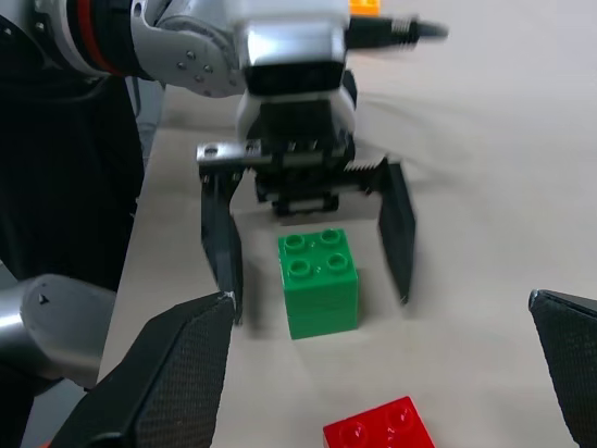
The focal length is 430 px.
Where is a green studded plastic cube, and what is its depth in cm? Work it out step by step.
Position in the image: (318, 266)
Endpoints: (313, 234), (328, 333)
Span in the image = √((328 - 313)² + (333 - 234)²) = 100 px
Physical span ≈ 4.5 cm
Depth = focal length · physical span / span in the image = 430 · 4.5 / 100 = 19.4 cm
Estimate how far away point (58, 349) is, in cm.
34.7
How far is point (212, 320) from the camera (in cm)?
8.5
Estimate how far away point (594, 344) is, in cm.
7.8
